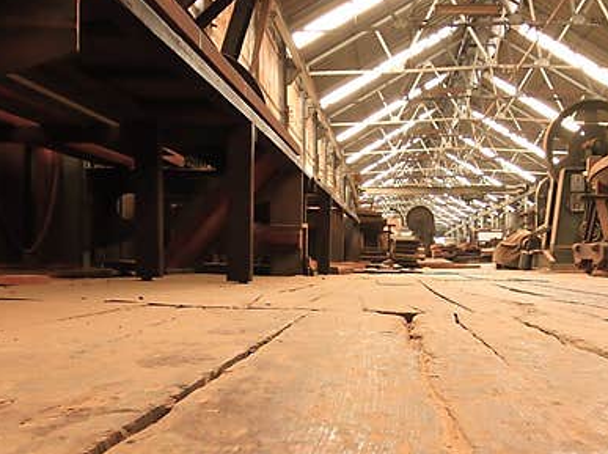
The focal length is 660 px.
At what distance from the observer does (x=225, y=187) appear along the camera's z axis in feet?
13.4

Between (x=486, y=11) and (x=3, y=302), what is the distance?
1053 centimetres

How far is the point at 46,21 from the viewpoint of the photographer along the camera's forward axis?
2060 mm

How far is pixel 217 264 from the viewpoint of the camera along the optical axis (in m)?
6.29

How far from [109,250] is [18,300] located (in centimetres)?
473

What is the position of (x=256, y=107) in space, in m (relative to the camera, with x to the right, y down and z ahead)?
(-0.23, -0.63, 3.78)

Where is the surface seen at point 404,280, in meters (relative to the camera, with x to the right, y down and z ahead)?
(0.82, 0.44, 5.22)

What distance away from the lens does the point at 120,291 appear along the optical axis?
2747 millimetres

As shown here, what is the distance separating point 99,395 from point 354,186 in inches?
837

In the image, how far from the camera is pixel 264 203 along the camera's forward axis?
5.49 metres

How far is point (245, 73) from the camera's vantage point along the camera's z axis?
13.2 feet

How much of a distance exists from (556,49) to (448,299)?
1425 cm

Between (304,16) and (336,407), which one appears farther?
(304,16)

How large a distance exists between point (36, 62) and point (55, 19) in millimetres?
130

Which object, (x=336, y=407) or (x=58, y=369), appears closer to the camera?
(x=336, y=407)

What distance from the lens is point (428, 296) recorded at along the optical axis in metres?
3.01

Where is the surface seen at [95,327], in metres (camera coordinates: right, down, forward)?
(-0.43, 0.22, 1.43)

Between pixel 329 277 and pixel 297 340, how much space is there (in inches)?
165

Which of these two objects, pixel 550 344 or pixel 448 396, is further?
pixel 550 344

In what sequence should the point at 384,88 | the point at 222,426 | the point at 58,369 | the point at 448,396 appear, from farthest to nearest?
the point at 384,88 > the point at 58,369 > the point at 448,396 > the point at 222,426

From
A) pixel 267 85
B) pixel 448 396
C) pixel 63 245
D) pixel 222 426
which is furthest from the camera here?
pixel 267 85

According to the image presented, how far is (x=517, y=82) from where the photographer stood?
18.0 metres

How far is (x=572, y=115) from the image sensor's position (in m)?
10.4
